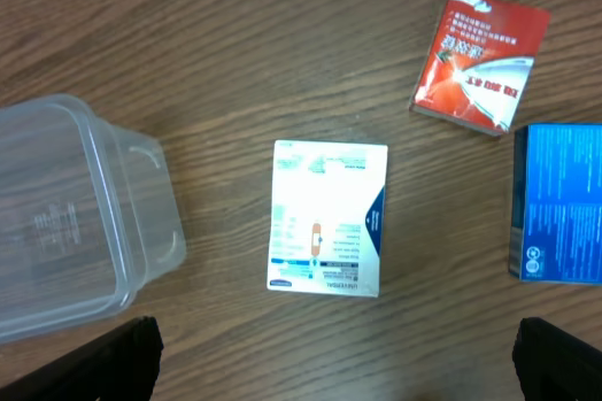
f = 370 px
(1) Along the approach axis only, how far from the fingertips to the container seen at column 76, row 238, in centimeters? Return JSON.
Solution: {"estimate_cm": 20.6}
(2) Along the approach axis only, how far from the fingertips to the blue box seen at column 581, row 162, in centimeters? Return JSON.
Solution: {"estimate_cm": 17.4}
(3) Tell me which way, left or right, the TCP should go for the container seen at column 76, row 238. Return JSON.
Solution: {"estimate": "left"}
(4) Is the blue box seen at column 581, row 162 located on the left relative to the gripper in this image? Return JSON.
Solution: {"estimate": false}
